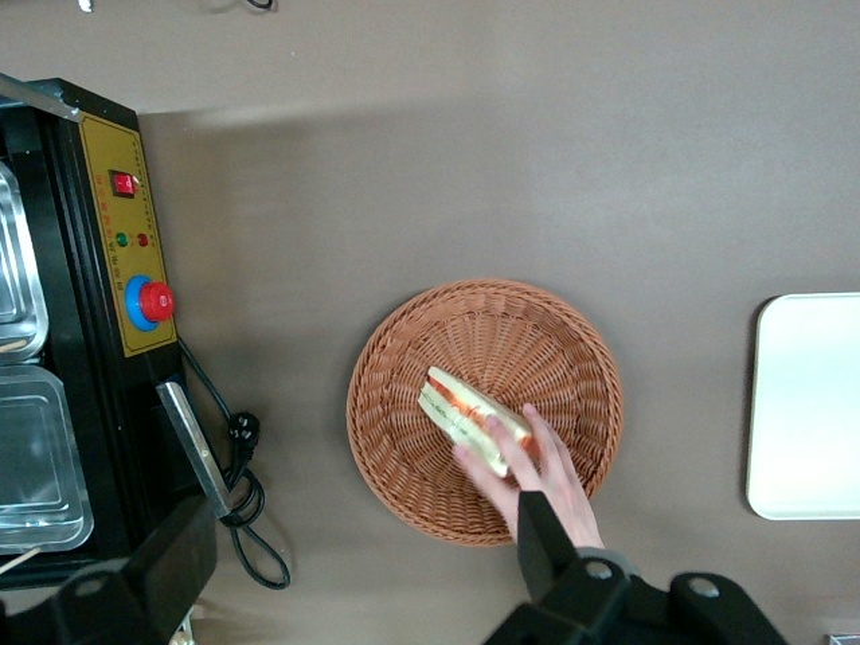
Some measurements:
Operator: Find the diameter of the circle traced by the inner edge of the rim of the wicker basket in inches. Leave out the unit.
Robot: 11
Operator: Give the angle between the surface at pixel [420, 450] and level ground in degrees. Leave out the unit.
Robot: 4
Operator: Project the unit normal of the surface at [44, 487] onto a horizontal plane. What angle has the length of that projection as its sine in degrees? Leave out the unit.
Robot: 2
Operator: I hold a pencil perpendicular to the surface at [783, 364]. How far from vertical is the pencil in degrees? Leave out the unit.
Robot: 1
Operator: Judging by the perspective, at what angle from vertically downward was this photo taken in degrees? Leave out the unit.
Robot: 8
